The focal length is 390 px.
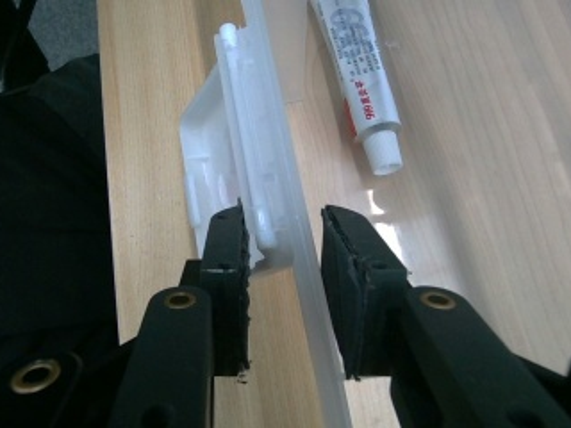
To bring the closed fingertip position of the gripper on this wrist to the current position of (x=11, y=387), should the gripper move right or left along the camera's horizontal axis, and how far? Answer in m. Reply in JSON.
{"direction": "left", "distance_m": 0.038}

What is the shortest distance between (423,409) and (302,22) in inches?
8.16

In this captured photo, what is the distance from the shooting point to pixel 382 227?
0.617ft

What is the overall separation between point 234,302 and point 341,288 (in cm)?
2.4

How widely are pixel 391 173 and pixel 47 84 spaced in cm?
30.2

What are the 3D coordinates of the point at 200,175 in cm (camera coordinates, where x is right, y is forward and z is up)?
(-3.8, 17.2, 1.7)

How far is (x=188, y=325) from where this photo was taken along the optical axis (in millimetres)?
62

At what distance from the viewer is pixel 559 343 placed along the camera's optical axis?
174 mm

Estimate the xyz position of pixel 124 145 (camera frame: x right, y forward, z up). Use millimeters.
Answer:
(-88, 203, 37)

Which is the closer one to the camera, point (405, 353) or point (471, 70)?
point (405, 353)

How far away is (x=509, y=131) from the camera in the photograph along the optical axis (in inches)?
7.84

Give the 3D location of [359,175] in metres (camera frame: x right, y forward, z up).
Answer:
(0.036, 0.195, 0.019)

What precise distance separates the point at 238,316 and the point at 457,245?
0.140 metres

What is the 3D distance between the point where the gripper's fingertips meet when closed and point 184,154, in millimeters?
82

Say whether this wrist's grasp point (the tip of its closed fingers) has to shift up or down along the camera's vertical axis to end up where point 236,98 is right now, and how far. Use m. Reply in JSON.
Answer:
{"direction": "up", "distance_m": 0.035}

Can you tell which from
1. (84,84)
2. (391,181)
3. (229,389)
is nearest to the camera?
(229,389)

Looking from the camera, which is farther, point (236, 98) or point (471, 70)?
point (471, 70)

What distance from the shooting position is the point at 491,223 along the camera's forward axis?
188 millimetres

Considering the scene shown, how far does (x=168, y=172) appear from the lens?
198mm

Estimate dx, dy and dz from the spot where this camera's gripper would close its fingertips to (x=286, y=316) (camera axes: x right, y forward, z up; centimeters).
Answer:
(0.1, 6.6, -4.1)

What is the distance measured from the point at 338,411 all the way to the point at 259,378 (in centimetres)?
9.9

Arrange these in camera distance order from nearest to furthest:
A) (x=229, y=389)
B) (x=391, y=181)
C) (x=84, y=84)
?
(x=229, y=389)
(x=391, y=181)
(x=84, y=84)

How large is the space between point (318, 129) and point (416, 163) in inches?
2.01

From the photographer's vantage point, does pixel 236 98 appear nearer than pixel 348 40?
Yes

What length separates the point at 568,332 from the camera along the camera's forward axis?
0.175 m

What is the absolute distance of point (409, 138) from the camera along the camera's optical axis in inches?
7.83

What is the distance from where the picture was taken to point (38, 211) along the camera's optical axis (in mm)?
210
